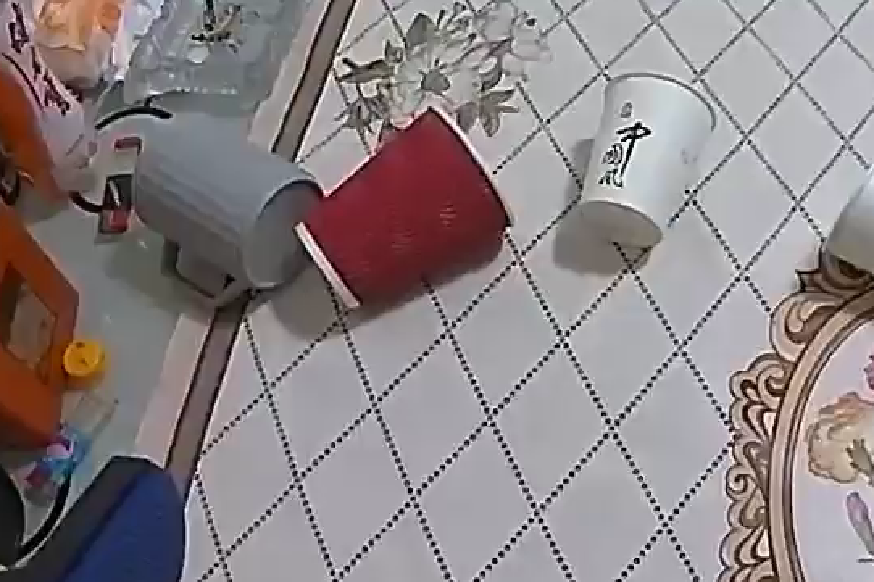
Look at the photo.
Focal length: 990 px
With pixel x growing to the right, is the x of the red cup at (418,212) minus the x of the white paper cup at (652,133) positive or negative?
(a) negative
(b) positive

a

Suppose the white paper cup at (652,133) leans over sideways onto the red cup at (418,212). Which side of the white paper cup at (652,133) should be propped, left or right, camera's view?
(a) right
(b) left

b

